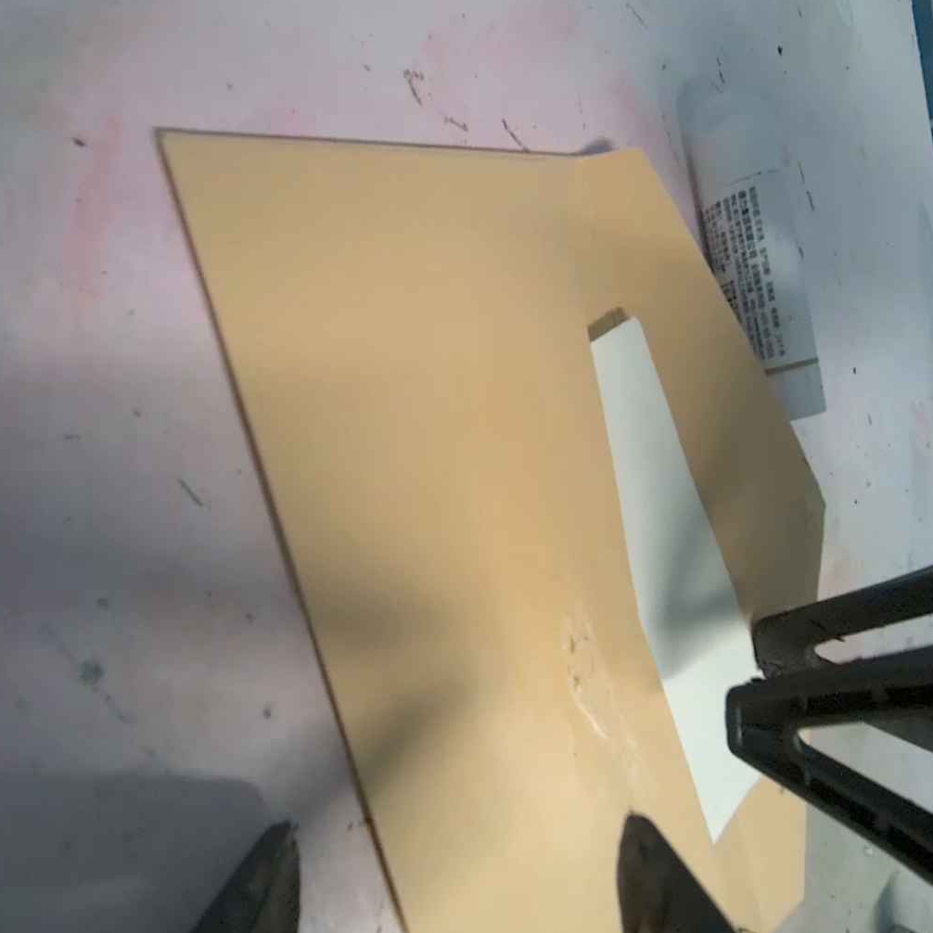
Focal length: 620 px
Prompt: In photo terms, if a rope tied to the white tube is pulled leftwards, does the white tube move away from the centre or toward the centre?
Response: Toward the centre.

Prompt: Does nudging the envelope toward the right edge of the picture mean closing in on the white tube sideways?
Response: Yes.

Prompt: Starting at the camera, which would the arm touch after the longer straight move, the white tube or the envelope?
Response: The white tube.

